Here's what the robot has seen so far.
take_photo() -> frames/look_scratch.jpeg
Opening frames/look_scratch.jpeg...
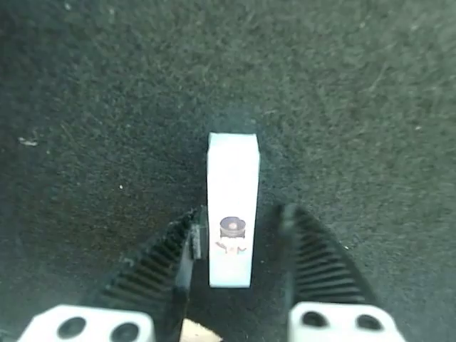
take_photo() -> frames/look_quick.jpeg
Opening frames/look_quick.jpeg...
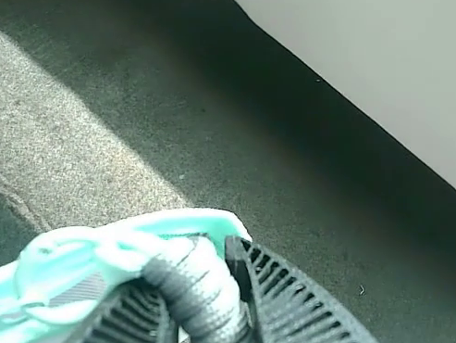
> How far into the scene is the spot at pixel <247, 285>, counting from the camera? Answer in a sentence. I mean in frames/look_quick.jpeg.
Looking through the camera, the spot at pixel <247, 285> is about 11.3cm away.
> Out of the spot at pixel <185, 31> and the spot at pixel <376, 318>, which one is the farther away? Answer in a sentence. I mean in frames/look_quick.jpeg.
Checking the spot at pixel <185, 31> against the spot at pixel <376, 318>, the farther from the camera turns out to be the spot at pixel <185, 31>.
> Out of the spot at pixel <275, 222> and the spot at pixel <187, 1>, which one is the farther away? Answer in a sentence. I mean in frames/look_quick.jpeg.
Of the pair the spot at pixel <275, 222> and the spot at pixel <187, 1>, the one farther out is the spot at pixel <187, 1>.
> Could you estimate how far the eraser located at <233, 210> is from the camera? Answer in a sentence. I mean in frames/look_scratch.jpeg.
The z-distance from the camera to the eraser located at <233, 210> is 11.0cm.
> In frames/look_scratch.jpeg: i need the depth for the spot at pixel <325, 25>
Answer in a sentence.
From where the picture was taken, the spot at pixel <325, 25> is about 9.8cm away.
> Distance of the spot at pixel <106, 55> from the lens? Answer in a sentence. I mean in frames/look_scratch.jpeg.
From where the picture was taken, the spot at pixel <106, 55> is about 10.6cm away.
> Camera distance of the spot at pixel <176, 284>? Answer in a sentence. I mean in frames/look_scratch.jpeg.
The spot at pixel <176, 284> lies at roughly 9.3cm from the camera.
